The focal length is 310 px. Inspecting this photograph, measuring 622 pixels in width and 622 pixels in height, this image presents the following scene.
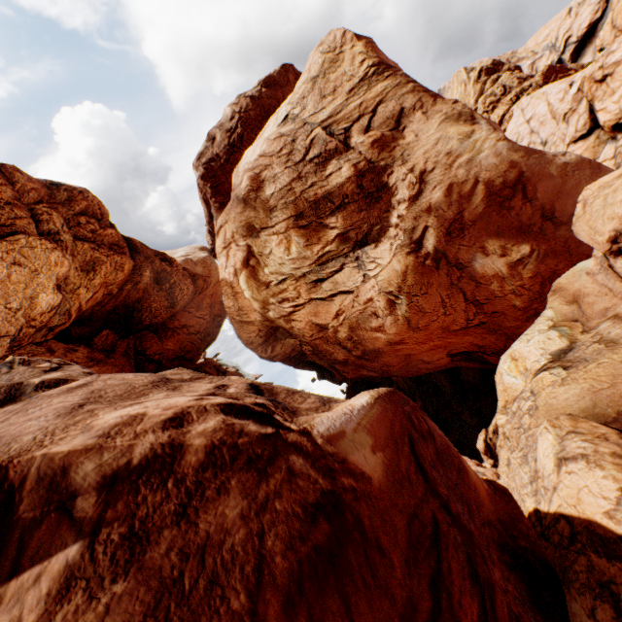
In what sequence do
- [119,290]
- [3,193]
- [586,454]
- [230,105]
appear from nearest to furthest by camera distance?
[586,454]
[3,193]
[119,290]
[230,105]

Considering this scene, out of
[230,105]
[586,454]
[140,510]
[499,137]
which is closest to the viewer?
[140,510]

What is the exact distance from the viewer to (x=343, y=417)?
187 inches

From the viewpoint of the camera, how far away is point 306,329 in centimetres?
2262

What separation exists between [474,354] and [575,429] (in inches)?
499

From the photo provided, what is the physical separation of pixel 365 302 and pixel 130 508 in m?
18.2

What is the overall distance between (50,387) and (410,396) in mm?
35795

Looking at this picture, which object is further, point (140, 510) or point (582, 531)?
point (582, 531)

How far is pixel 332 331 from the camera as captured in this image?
2162 centimetres

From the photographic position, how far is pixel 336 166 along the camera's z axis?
70.2 ft

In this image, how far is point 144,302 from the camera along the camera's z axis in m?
34.3

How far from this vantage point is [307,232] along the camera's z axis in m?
22.5

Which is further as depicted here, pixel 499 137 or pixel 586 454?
pixel 499 137

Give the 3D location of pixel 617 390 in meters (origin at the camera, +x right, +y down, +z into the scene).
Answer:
(8.91, 2.30, 9.04)

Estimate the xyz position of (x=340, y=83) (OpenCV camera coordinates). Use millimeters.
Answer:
(2372, -18240, 24891)

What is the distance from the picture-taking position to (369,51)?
24422 mm

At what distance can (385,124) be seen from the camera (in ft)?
72.6

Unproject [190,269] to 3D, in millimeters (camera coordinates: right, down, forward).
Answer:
(-15891, -5425, 40844)

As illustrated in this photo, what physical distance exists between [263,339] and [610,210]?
21777 mm

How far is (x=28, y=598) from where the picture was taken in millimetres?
2607

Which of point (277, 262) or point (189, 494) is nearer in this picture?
point (189, 494)

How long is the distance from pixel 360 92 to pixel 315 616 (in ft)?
94.9

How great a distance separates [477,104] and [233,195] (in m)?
59.3
